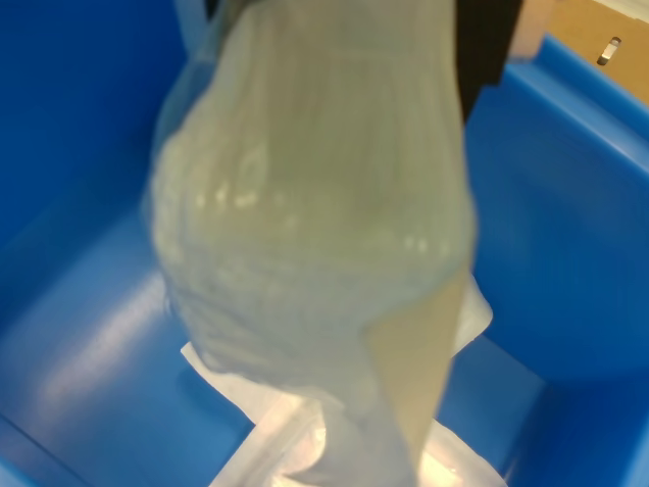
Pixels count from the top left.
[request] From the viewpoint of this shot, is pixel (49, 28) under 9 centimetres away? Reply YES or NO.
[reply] NO.
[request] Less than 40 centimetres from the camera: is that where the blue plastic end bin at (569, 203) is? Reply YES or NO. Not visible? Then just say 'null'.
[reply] YES.
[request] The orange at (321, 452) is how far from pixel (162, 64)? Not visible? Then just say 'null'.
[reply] null
